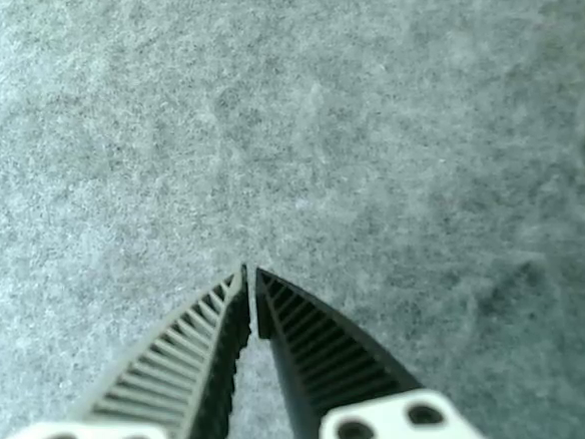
The point at (275, 437) to the point at (269, 418), how far in mm? Leave out the unit. 6
How far does the point at (269, 418) lie from the point of view of this shot in mm? Leave out the unit. 148
What's the z-distance of the point at (126, 287) from the camera in mm? Leave out the unit. 161
Is the point at (262, 388) less than 320 millimetres away from where the picture was taken? Yes.
What's the range from the camera to the point at (275, 437) in mm? Leave out the unit. 147
is the point at (31, 413) nearer to camera compared to the point at (476, 422) No.
How far is the point at (31, 413) located from the point at (476, 422) in mm? Leave out the unit. 151
